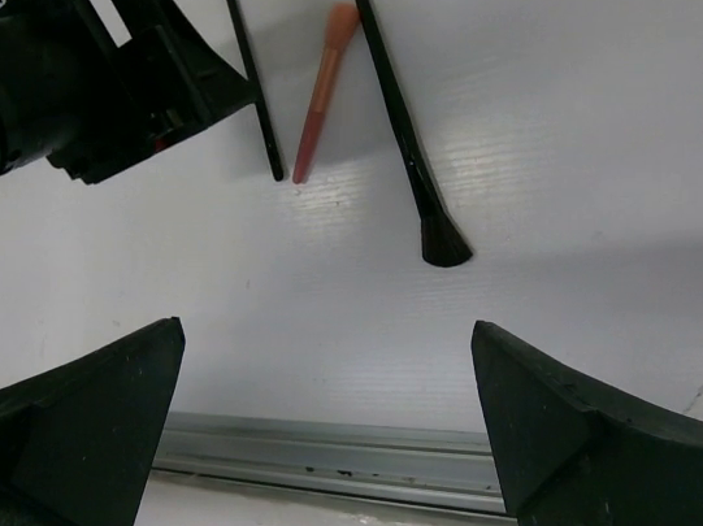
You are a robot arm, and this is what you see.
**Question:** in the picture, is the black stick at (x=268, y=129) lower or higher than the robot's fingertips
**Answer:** The black stick at (x=268, y=129) is higher in the picture.

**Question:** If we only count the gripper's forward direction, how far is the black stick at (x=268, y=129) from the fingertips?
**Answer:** Approximately 22.0 cm.

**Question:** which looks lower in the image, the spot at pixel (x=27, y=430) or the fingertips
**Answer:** In the image, the spot at pixel (x=27, y=430) appears lower than the fingertips.

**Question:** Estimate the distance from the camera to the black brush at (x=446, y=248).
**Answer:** 30.5 cm.

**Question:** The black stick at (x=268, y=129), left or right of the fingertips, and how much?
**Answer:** Just about 4.8 cm left.

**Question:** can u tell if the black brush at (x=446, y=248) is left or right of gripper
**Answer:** Confirmed: right.

